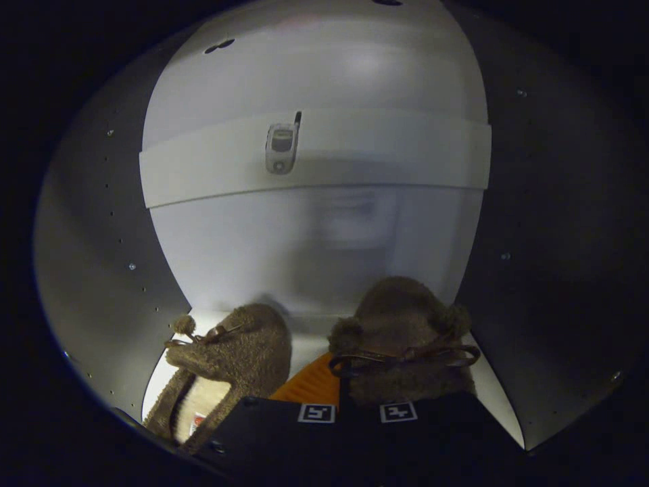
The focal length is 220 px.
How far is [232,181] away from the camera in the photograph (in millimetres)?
177

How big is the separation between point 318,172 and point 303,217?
0.05m

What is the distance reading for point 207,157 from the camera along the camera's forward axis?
16.6 cm

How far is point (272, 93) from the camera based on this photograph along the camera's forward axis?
0.14 meters

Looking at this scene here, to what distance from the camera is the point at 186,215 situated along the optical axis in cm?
19.5

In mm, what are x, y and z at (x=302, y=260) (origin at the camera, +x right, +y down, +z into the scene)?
(-22, 18, 214)

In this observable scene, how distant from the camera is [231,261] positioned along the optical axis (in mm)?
220

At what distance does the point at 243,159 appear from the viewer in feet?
0.55

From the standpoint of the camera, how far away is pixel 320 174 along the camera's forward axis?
171 millimetres

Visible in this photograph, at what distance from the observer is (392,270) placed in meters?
0.22

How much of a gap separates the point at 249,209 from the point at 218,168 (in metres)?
0.05

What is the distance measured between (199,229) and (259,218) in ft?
0.23

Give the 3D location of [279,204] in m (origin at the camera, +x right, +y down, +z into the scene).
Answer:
(-0.039, -0.038, 0.186)

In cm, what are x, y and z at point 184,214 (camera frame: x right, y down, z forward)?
(-14.5, -3.5, 19.4)

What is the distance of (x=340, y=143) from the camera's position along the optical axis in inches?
6.20
